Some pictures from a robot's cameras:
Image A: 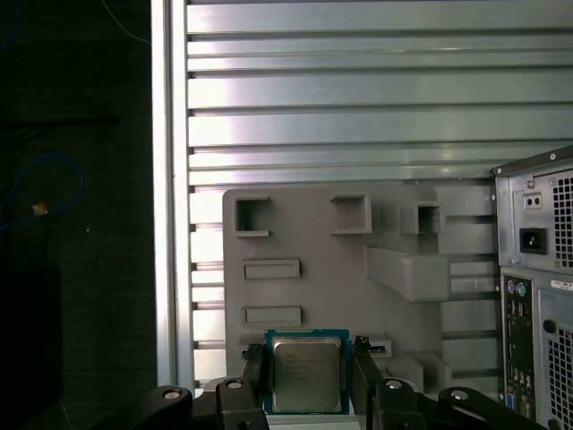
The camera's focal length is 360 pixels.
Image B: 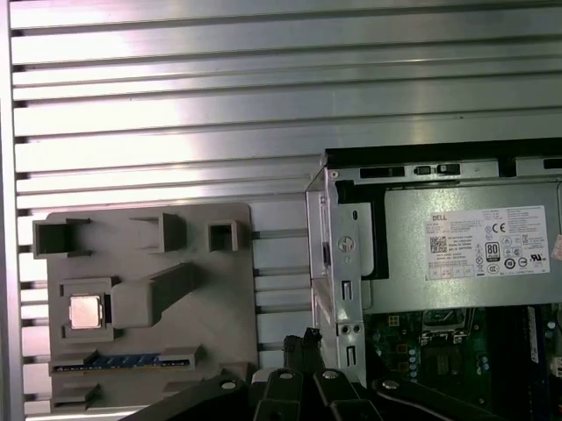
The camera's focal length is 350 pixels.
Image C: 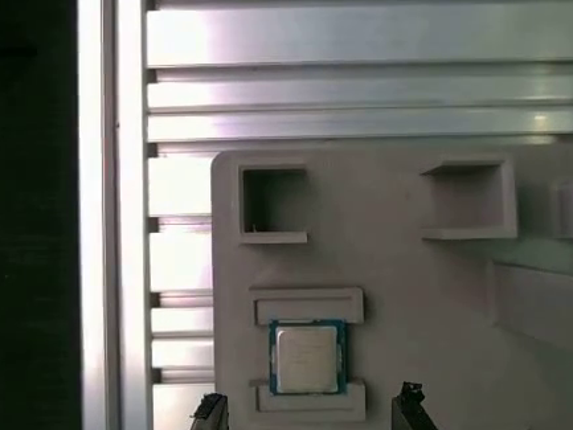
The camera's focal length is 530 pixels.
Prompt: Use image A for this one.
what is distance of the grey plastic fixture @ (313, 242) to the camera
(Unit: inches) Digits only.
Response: 14.1

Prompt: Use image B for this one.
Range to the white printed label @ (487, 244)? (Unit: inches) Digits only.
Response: 8.5

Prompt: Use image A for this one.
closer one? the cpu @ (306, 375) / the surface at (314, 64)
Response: cpu @ (306, 375)

